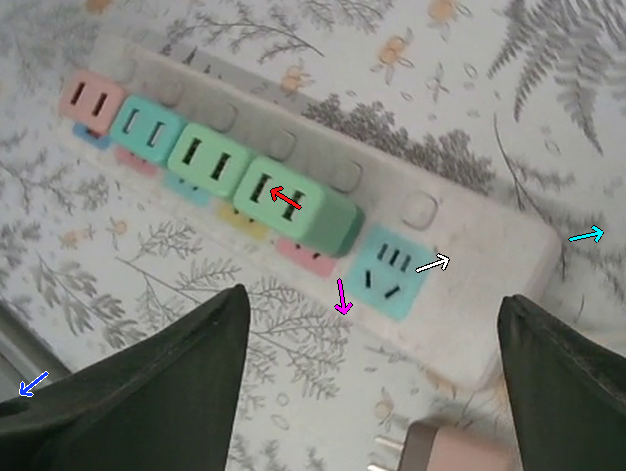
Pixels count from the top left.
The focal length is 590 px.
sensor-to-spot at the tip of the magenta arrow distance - 27.2 cm
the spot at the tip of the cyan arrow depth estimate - 25.4 cm
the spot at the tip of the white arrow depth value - 25.3 cm
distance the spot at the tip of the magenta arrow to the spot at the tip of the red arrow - 6.7 cm
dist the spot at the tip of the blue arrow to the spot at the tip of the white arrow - 30.0 cm
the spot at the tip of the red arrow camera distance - 24.7 cm
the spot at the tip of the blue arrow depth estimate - 40.1 cm
